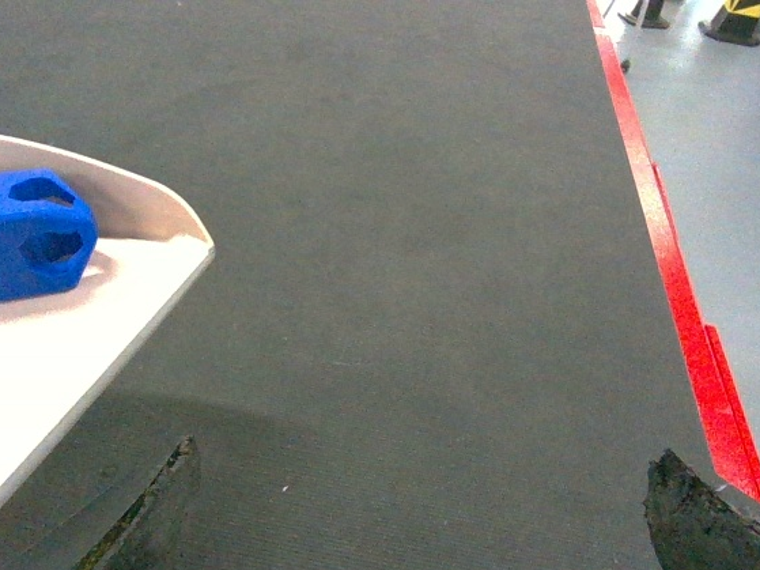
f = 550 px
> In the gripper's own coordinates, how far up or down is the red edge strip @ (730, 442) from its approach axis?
19.3 centimeters down
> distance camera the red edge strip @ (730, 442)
39.1 centimeters
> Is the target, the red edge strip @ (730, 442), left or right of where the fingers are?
right
